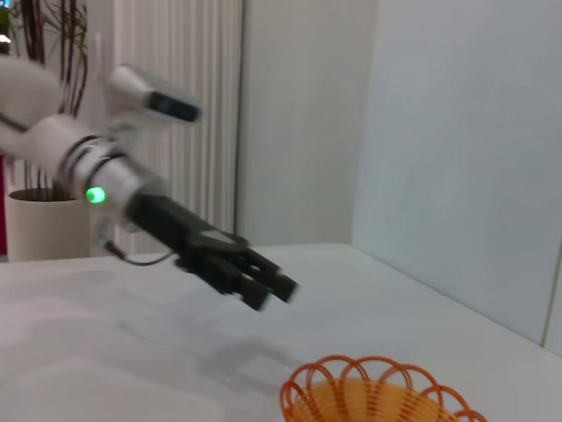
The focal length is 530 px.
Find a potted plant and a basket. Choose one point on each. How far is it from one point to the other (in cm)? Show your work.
Potted plant: at (47, 223), depth ≈ 212.7 cm
Basket: at (349, 397), depth ≈ 38.6 cm
Gap in the image plane ≈ 99.6 cm
Depth gap = 212.7 - 38.6 = 174.1 cm
Straight-line distance = sqrt(gap in the image plane^2 + depth gap^2) = sqrt(99.6^2 + 174.1^2) = 200.6 cm
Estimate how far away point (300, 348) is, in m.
0.520
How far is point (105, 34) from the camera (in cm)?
181.8
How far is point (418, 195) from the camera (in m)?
0.750
